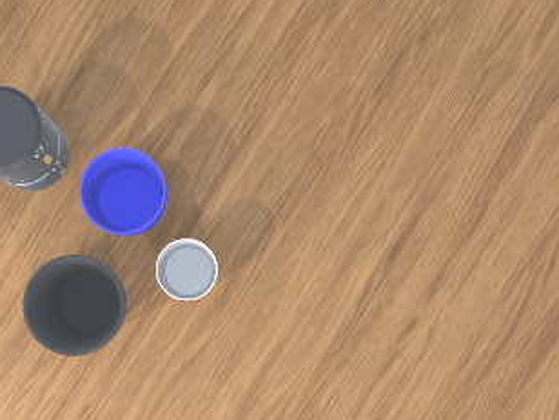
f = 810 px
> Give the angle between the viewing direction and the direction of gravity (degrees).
7
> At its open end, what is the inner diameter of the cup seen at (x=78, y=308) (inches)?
2.9
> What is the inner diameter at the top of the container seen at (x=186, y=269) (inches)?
1.9
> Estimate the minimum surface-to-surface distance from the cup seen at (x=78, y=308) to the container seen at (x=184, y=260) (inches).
1.1
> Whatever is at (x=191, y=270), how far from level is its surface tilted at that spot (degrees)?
0
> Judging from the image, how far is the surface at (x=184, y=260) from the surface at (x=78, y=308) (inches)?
4.0
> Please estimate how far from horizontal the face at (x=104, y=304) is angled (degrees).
0
